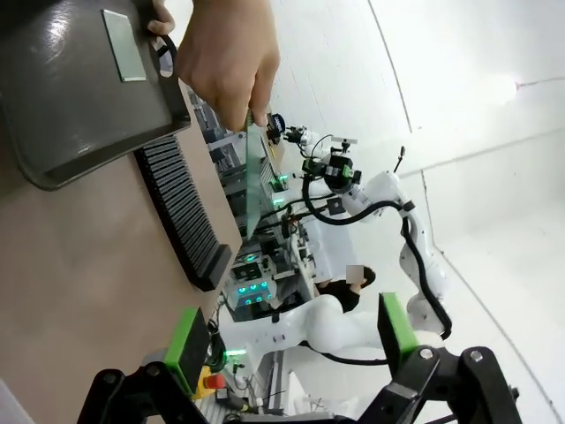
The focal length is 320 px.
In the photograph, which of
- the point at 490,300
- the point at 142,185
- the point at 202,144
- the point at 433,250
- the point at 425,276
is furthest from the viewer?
the point at 433,250

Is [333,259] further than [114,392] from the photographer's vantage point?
Yes

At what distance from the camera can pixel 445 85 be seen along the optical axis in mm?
3805

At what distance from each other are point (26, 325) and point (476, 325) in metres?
3.934

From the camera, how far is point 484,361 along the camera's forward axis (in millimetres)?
86

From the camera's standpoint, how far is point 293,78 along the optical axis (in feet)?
13.017

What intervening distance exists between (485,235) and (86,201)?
5.308 metres

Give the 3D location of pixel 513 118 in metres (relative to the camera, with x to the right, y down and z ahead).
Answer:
(3.541, -1.501, 3.849)

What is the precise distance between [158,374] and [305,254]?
2814mm

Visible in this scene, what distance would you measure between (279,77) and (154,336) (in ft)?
13.296

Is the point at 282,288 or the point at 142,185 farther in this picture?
the point at 282,288

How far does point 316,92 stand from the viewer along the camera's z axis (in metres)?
4.023

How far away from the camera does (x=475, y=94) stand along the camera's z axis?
3.797 m

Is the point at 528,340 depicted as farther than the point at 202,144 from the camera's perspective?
Yes

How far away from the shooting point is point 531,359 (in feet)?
7.643

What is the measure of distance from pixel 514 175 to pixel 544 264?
5.197 feet

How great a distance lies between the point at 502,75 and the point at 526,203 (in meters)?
2.202

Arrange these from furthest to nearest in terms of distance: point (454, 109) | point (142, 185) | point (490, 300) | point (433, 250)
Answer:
point (433, 250) → point (454, 109) → point (490, 300) → point (142, 185)

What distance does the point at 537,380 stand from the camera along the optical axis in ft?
6.872

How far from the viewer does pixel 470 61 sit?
3.611m

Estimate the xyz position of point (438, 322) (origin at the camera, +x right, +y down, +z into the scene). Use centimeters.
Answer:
(44.0, 30.1, 79.8)

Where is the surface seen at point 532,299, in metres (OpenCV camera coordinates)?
(3.063, 1.021, 2.971)

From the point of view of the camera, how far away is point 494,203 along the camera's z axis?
439.4 cm
